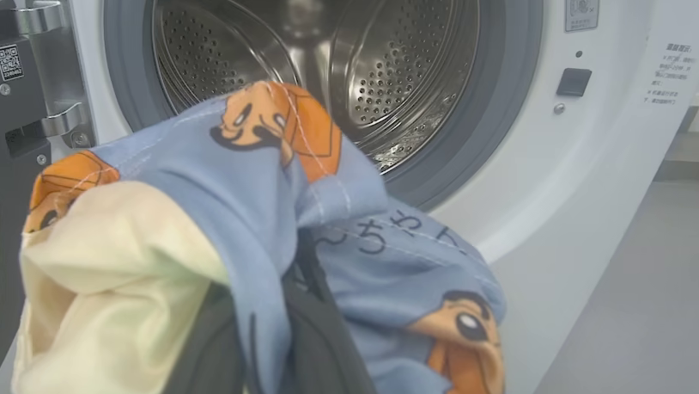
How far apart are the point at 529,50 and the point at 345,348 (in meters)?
0.342

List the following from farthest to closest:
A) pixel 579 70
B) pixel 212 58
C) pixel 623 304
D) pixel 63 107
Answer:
pixel 623 304 → pixel 212 58 → pixel 579 70 → pixel 63 107

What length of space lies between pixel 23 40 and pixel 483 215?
0.403 metres

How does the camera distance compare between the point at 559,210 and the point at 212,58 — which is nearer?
the point at 559,210

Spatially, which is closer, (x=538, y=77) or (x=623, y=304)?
(x=538, y=77)

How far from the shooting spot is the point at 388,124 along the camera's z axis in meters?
0.719

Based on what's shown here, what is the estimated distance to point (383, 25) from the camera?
0.649 m

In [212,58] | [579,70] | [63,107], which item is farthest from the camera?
[212,58]

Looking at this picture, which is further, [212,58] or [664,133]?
[212,58]

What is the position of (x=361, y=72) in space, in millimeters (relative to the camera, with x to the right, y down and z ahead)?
(17, -197, 683)

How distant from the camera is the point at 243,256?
0.074m

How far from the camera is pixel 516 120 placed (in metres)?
0.381

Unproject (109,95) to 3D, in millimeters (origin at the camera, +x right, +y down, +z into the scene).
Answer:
(-195, -82, 316)

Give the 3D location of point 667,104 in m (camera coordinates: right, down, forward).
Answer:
(0.249, -0.073, 0.368)

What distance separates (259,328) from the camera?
0.234ft

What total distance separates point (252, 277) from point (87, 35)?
1.037ft

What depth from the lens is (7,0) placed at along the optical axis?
234 millimetres

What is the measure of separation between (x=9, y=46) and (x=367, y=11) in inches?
19.66

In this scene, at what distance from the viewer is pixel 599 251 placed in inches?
17.33

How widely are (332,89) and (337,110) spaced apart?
0.034m

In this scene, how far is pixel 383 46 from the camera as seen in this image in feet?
2.185

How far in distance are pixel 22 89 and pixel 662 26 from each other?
0.457m

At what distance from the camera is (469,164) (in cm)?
39.3
